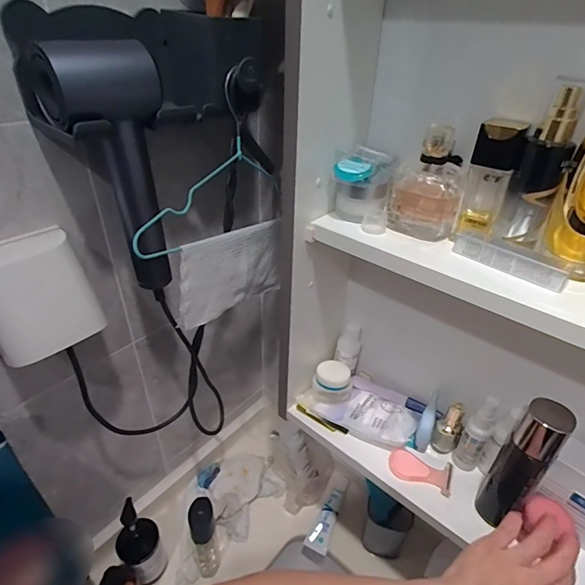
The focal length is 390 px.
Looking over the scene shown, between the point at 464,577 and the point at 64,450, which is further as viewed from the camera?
the point at 64,450

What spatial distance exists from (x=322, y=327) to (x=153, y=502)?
1.570ft

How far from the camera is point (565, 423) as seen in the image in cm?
35.5

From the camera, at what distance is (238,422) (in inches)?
33.47

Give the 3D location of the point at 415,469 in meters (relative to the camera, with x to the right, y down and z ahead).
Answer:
(0.156, 0.223, 0.495)

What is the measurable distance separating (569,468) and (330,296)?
325mm

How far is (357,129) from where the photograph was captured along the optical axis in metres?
0.428

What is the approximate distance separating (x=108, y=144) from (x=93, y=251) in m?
0.134

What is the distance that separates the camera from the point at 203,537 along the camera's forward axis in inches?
22.91

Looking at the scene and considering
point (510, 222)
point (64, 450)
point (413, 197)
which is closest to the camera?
point (510, 222)

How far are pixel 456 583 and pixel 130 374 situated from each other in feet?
1.538

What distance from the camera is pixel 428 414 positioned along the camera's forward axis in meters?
0.507

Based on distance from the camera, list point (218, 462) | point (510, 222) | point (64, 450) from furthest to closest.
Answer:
point (218, 462) > point (64, 450) > point (510, 222)

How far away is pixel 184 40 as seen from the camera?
0.387 m

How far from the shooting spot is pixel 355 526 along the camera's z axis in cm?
72.8

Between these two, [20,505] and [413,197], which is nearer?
[413,197]

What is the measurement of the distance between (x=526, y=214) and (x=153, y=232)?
1.198ft

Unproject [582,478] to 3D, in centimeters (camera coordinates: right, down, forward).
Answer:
(30.3, 19.4, 40.9)

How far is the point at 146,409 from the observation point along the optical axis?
62.0 centimetres

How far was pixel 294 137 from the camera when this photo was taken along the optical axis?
36.1cm

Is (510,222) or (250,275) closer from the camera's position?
(510,222)

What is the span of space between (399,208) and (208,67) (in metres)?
0.243

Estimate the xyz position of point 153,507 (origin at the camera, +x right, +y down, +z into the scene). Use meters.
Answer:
(-0.255, 0.393, 0.718)
